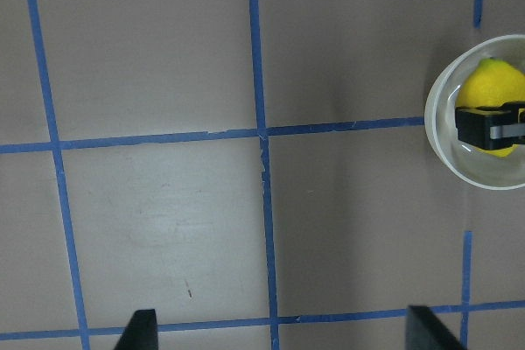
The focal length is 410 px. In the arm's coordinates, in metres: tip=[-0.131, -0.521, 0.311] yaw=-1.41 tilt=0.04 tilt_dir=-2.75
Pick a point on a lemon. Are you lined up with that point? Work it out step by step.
Lemon: at (496, 83)
Going straight down, the gripper lands at: (257, 179)
Offset right in the image ~ 0.240 m
Offset up in the image ~ 0.102 m
Image right, in the arm's axes = (cos(yaw), sin(yaw)) = (cos(-1.41), sin(-1.41)) = (0.160, -0.987)
Image up, in the arm's axes = (-sin(yaw), cos(yaw)) = (0.987, 0.160)
Move = offset right * image right + offset up * image up = 0.240 * (0.160, -0.987) + 0.102 * (0.987, 0.160) = (0.139, -0.221) m
New position = tip + move = (-0.131, -0.521) + (0.139, -0.221) = (0.008, -0.742) m
Length of the move = sqrt(0.139**2 + (-0.221)**2) = 0.261 m
Lined up (within 0.02 m)? 0.261 >= 0.02, so no
